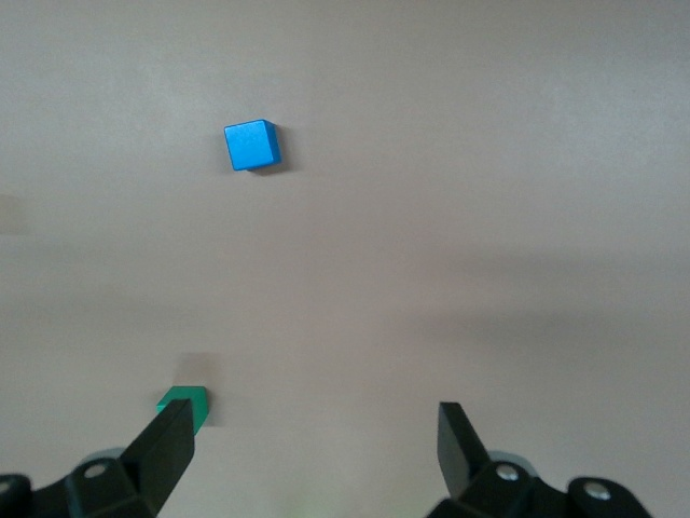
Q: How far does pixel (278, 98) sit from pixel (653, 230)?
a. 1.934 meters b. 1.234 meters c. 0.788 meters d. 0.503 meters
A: d.
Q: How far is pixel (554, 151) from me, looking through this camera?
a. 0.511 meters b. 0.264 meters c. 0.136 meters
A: a.
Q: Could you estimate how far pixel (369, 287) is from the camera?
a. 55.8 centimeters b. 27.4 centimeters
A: a.
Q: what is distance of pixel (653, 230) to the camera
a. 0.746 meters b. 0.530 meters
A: b.
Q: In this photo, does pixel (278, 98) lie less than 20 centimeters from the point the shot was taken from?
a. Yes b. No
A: b.
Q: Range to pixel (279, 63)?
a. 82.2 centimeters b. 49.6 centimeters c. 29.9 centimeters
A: b.
